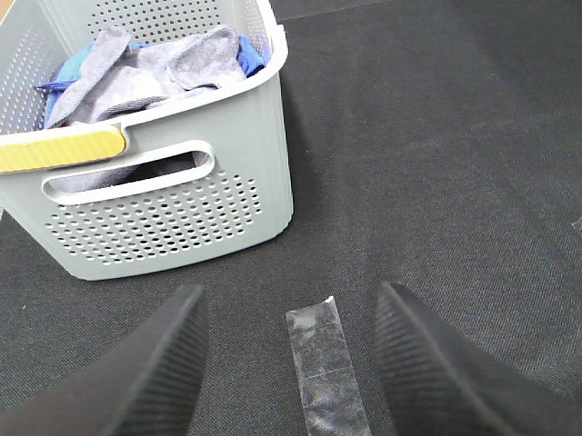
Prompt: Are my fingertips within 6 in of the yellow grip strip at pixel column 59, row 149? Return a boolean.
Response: False

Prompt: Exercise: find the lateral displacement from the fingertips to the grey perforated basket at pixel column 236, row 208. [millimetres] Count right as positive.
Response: -41

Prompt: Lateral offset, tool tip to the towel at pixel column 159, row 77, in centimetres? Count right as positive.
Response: -14.1

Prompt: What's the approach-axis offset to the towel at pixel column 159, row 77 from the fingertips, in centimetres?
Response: 42.6

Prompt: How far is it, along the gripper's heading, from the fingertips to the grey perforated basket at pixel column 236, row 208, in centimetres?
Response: 25.6

